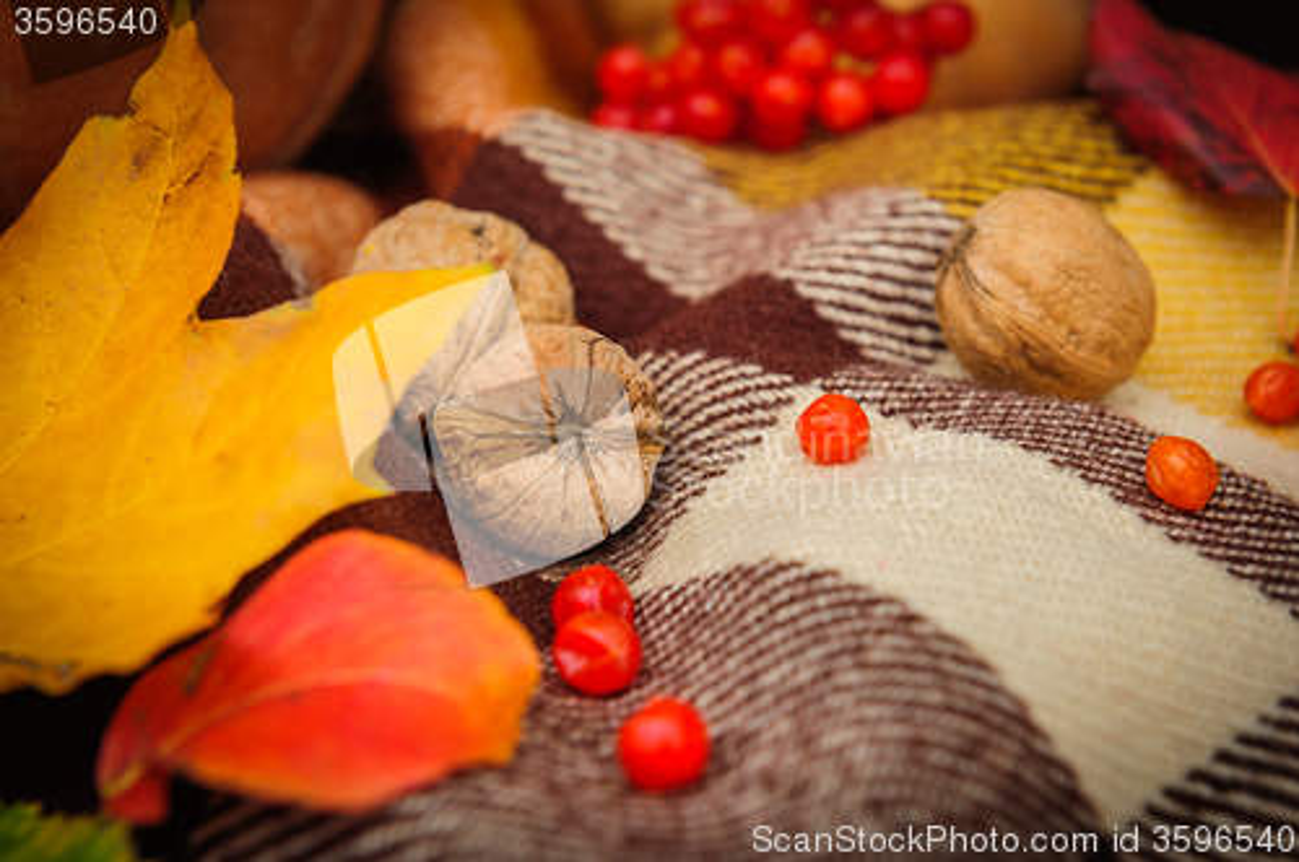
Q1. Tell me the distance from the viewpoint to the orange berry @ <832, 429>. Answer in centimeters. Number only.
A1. 17.6

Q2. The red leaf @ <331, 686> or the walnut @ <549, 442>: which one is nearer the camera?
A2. red leaf

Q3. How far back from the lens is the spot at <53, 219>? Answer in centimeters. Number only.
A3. 16.1

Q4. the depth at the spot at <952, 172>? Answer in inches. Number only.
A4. 9.3

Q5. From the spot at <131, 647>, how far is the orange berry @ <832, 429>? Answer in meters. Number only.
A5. 0.107

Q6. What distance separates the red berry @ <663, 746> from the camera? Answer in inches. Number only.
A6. 5.3

